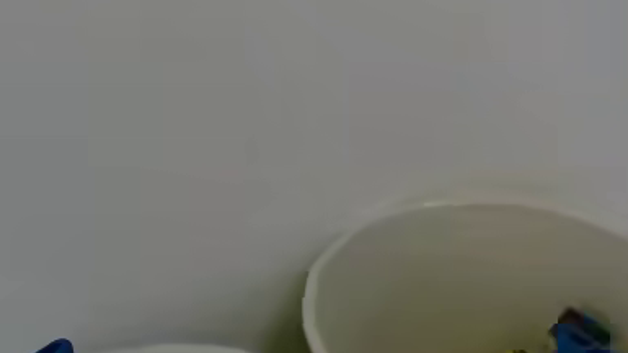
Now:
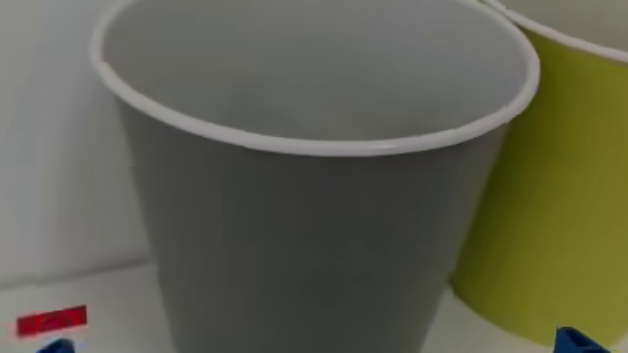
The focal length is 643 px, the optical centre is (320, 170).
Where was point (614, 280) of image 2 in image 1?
out of view
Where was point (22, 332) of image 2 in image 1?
out of view
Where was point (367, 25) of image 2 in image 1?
out of view
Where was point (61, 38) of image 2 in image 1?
out of view
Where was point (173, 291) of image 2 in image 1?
out of view
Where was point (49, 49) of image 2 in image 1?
out of view
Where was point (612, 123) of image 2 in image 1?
out of view
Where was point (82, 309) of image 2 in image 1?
out of view
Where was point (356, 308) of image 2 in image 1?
out of view
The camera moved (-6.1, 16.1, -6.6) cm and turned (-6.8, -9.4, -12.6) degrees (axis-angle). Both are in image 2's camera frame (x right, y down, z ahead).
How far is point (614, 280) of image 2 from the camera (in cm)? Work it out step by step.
In image 1: out of view, so can't triangulate
Depth by eye ~ 41.0 cm
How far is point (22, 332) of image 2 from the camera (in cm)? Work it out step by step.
In image 1: out of view, so can't triangulate
Depth by eye ~ 43.7 cm
